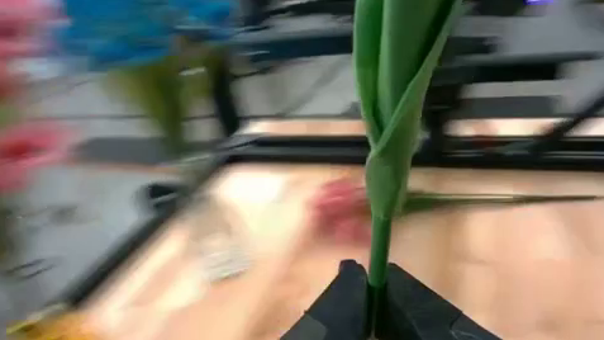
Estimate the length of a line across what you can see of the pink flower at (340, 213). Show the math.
Physical size ≈ 7.9 cm
Edges: (335, 180), (345, 242)
Size in the image = √((345 − 335)² + (242 − 180)²) = 63 px
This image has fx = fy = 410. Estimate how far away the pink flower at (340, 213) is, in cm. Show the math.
Distance = focal length × physical size / size in the image = 410 × 7.9 / 63 = 51.4 cm
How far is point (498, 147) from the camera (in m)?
0.611
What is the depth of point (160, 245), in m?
0.554
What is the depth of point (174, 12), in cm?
31.8
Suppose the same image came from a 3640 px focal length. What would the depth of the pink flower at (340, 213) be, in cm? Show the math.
Distance = focal length × physical size / size in the image = 3640 × 7.9 / 63 = 456.4 cm
